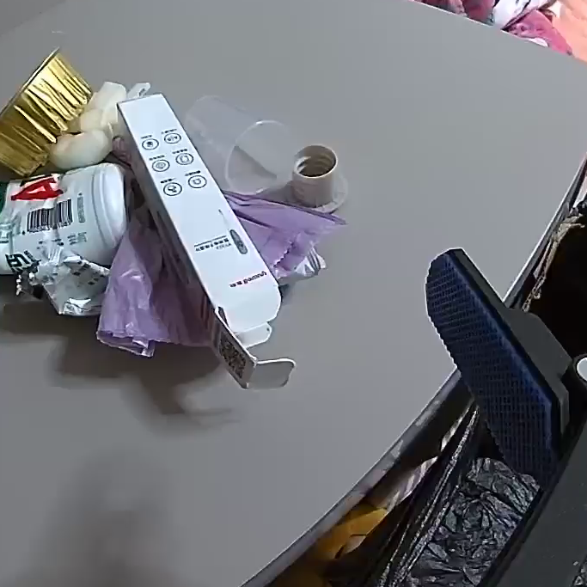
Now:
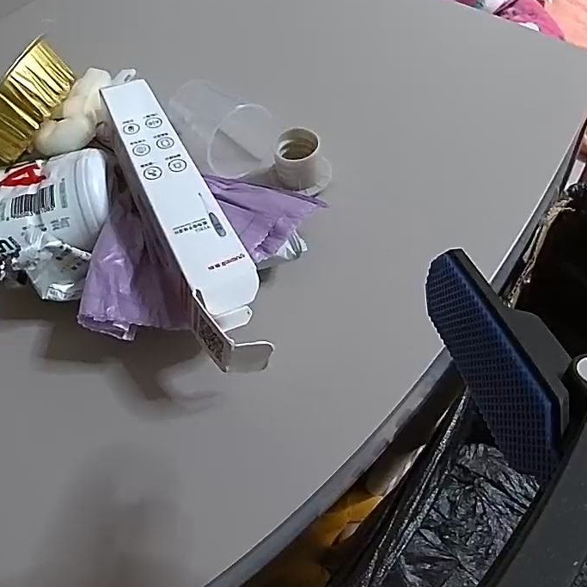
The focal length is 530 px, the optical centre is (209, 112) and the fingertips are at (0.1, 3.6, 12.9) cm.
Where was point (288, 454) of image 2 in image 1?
[304, 470]
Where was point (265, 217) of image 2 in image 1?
[283, 234]
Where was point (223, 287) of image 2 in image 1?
[246, 304]
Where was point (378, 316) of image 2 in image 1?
[390, 334]
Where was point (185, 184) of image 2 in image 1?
[205, 201]
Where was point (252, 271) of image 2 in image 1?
[274, 288]
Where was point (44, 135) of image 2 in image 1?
[61, 149]
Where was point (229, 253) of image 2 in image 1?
[251, 271]
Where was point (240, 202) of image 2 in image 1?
[257, 218]
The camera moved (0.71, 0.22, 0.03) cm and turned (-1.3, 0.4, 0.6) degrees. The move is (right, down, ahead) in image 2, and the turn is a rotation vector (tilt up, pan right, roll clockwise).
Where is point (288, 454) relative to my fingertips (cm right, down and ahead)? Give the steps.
Match in image 1: (304, 470)
Lens distortion: too large to triangulate
Depth ≈ 17.0 cm
Right of the camera ≈ 3.0 cm
Down from the camera ≈ 13.0 cm
Offset = (right, down, depth) − fingertips = (3.0, 13.0, 17.0) − (0.1, 3.6, 12.9) = (2.9, 9.4, 4.1) cm
Would the fingertips close on that exact spot? no
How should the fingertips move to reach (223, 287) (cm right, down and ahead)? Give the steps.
Match in image 1: (246, 304)
Lens distortion: small
Without the rotation = (246, 304) rotated by (1.3, -0.4, -0.6) degrees = (244, 290)
Shift in x = 244 − 223 = 21 px
Pixels from centre = 244 − 209 = 35 px
Depth = (focal length × move right − pixels from centre × move ahead) ÷ shift = (530 × 0.71 − 35 × 0.03) ÷ 21 = (376.3 − 1.05) ÷ 21 = 375.25 ÷ 21 = 17.9 cm
Right of the camera ≈ 0.5 cm
Down from the camera ≈ 6.1 cm
Offset = (right, down, depth) − fingertips = (0.5, 6.1, 17.9) − (0.1, 3.6, 12.9) = (0.4, 2.5, 5.0) cm
Would the fingertips close on that exact spot? no
